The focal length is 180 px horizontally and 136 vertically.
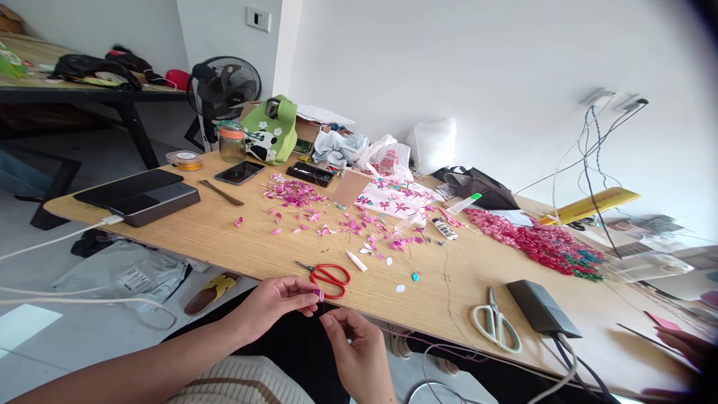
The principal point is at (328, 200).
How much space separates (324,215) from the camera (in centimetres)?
49.7

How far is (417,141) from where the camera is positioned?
3.439ft

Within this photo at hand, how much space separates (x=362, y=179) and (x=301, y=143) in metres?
0.459

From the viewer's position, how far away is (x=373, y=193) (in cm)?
61.5

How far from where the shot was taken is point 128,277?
83.1 centimetres

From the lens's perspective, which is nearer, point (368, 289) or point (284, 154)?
point (368, 289)

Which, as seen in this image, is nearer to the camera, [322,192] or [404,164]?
[322,192]

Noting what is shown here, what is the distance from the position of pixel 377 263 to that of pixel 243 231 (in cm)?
32.0

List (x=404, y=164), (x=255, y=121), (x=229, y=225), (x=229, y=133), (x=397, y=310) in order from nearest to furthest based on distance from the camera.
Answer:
1. (x=397, y=310)
2. (x=229, y=225)
3. (x=229, y=133)
4. (x=255, y=121)
5. (x=404, y=164)

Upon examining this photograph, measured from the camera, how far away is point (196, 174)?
498 mm

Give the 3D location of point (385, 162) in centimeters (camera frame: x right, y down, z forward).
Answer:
(28.4, -25.1, 86.9)

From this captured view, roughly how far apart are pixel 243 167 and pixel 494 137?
1713mm

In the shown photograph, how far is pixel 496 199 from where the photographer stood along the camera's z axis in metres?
0.803

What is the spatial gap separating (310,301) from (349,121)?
89.2 centimetres

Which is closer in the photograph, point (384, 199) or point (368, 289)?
point (368, 289)

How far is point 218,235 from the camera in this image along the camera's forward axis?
0.365 metres

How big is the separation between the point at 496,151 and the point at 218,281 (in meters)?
2.089

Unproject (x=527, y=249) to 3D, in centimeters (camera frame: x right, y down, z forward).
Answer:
(74.9, 23.9, 65.9)

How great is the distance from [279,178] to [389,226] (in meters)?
0.410

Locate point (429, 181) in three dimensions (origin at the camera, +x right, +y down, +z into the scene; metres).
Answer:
(0.596, -0.155, 1.030)

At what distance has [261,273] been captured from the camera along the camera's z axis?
1.063 ft

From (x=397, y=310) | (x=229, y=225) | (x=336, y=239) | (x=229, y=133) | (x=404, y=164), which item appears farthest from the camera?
(x=404, y=164)

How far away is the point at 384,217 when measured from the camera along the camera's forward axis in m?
0.578
